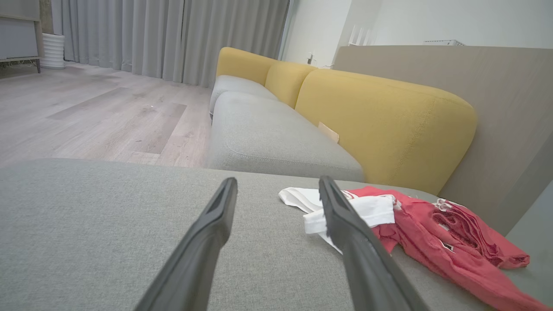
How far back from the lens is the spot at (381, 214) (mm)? 296 mm
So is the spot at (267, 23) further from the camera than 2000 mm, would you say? yes
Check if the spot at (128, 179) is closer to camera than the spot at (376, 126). yes
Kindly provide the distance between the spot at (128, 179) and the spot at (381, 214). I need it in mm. 396 mm
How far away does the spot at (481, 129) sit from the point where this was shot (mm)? 757 mm
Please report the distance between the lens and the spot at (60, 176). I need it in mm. 314 mm
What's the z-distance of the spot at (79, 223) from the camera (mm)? 240 mm
